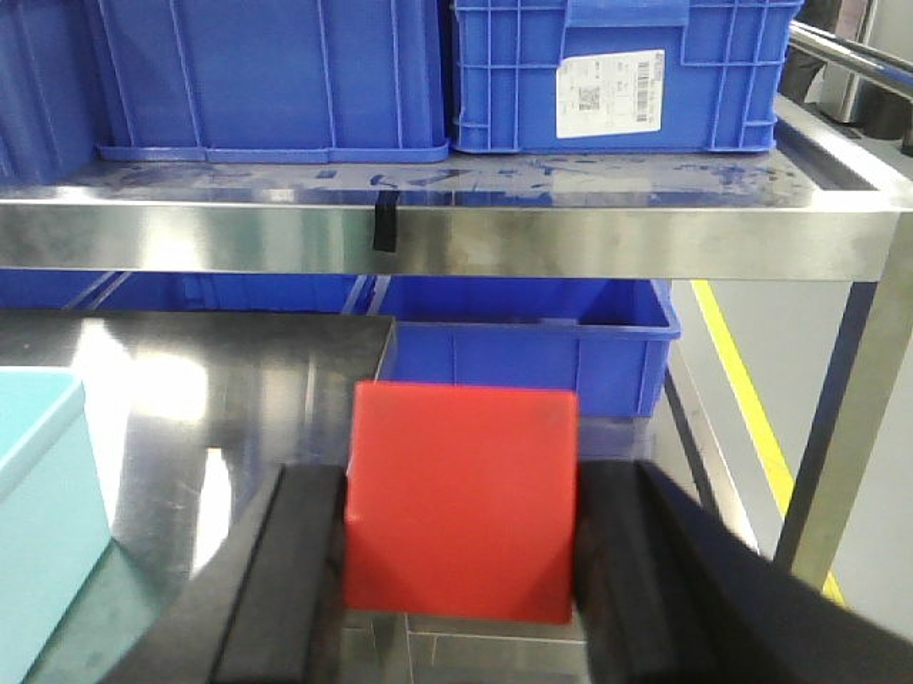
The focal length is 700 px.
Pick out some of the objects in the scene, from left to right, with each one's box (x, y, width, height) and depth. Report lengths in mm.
light teal container: [0, 368, 110, 316]; 326 mm
blue plastic crate: [0, 0, 103, 185]; 629 mm
blue plastic crate: [90, 0, 358, 162]; 671 mm
blue plastic crate: [371, 276, 308, 140]; 1036 mm
blue plastic crate: [454, 0, 348, 152]; 668 mm

